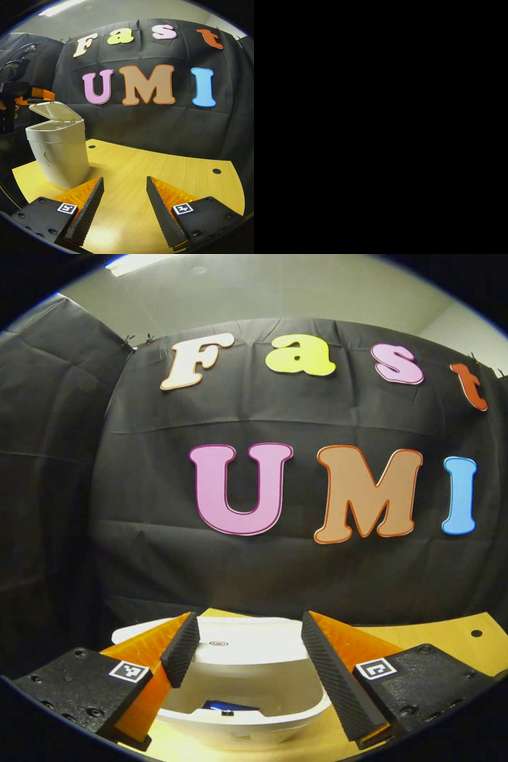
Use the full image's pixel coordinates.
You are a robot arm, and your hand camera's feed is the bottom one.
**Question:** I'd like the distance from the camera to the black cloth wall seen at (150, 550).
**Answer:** The camera is separated from the black cloth wall seen at (150, 550) by 691 mm.

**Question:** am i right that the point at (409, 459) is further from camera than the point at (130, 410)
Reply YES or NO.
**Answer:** NO

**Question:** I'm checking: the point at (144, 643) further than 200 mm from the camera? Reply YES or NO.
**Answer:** NO

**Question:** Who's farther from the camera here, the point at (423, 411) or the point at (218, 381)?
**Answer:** Ranking the point at (423, 411) and the point at (218, 381) by depth, the farther comes out as the point at (218, 381).

